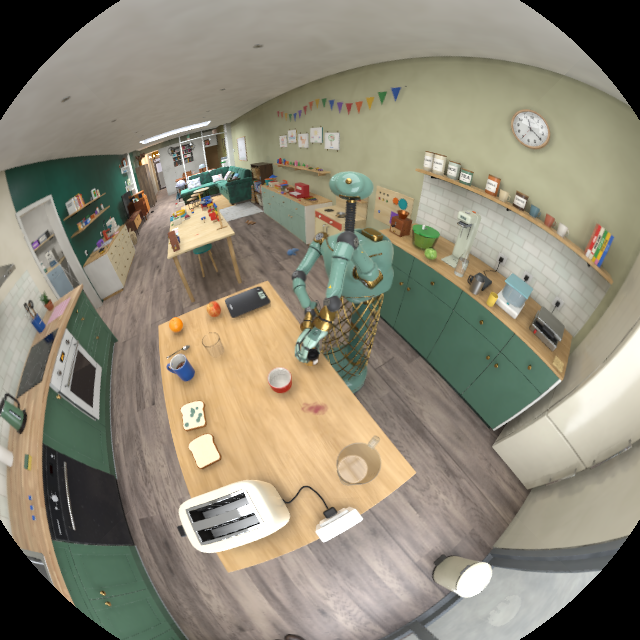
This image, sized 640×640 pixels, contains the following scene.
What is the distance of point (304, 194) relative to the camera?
3173 millimetres

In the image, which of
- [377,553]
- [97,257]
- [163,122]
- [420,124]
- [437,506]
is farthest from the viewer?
[163,122]

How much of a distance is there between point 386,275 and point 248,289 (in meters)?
0.75

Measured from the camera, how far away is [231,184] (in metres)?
4.92

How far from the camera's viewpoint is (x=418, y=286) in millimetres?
1632

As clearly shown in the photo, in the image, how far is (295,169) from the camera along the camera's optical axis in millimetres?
3343

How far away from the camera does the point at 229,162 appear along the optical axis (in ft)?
22.35

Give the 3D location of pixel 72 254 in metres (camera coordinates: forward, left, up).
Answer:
(1.814, 3.685, 0.975)

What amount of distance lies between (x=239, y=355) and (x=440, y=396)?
165.1 centimetres

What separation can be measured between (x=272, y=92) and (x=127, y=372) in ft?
15.66

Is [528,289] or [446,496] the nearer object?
[528,289]

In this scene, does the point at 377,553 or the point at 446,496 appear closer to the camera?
the point at 377,553

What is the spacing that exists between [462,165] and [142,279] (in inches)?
179.72

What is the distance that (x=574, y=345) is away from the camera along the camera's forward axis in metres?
0.94

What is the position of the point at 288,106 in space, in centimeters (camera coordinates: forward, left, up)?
(274.1, 55.9, 378.8)

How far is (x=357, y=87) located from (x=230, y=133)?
7100 mm

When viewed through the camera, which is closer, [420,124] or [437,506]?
[437,506]

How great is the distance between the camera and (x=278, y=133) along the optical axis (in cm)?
343.7

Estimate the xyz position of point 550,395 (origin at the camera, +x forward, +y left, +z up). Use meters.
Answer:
(0.920, -1.586, -0.520)

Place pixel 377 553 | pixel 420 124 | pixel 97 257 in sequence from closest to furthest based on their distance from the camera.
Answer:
1. pixel 377 553
2. pixel 420 124
3. pixel 97 257

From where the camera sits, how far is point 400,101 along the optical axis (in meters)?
1.36

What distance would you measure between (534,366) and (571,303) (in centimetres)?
65.7

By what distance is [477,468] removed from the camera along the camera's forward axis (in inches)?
47.19
